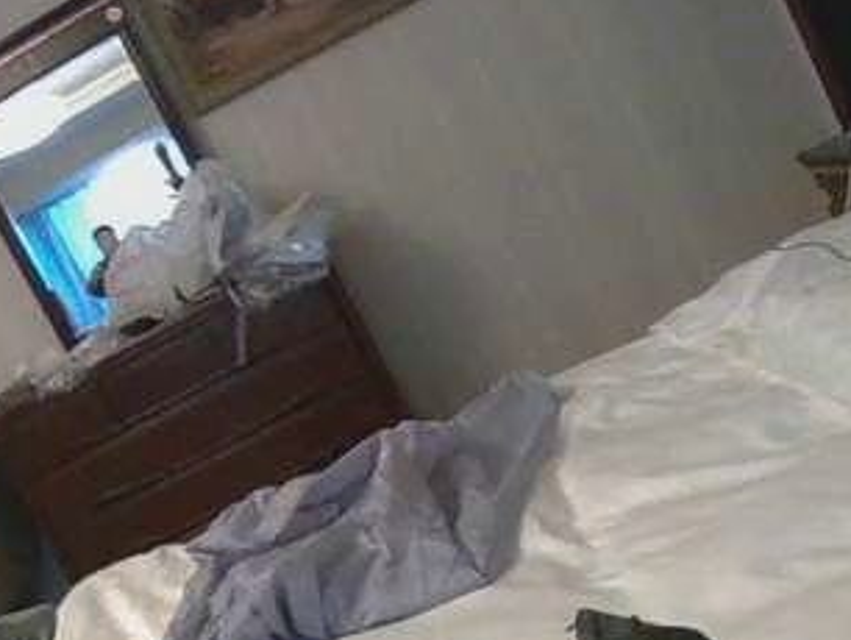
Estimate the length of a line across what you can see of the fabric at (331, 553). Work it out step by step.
True span ≈ 47.7 cm
Endpoints: (170, 629), (540, 457)
Span in the image = √((540 − 170)² + (629 − 457)²) = 408 px
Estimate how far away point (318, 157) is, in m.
3.539
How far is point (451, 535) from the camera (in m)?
1.116
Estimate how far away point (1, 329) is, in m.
3.722
